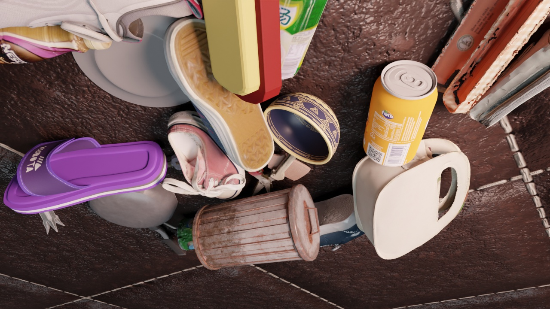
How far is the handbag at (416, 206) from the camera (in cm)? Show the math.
Edge pixels: (422, 139), (422, 244)
Real span across the view ≈ 17.6 cm
Apparent span = 244 − 139 = 105 px
Focal length ≈ 390 px
Distance from the camera = focal length × real span ÷ apparent span = 390 × 17.6 ÷ 105 = 65.4 cm
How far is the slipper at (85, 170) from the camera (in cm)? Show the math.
Edge pixels: (5, 190), (165, 157)
Real span across the view ≈ 26.1 cm
Apparent span = √((165 − 5)² + (190 − 157)²) = 163 px
Distance from the camera = focal length × real span ÷ apparent span = 390 × 26.1 ÷ 163 = 62.4 cm
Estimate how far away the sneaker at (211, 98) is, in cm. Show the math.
Edge pixels: (172, 24), (266, 165)
Real span across the view ≈ 22.5 cm
Apparent span = √((266 − 172)² + (165 − 24)²) = 169 px
Distance from the camera = focal length × real span ÷ apparent span = 390 × 22.5 ÷ 169 = 51.9 cm
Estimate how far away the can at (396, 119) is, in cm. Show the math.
Edge pixels: (416, 61), (379, 164)
Real span across the view ≈ 14.9 cm
Apparent span = √((416 − 379)² + (164 − 61)²) = 109 px
Distance from the camera = focal length × real span ÷ apparent span = 390 × 14.9 ÷ 109 = 53.3 cm
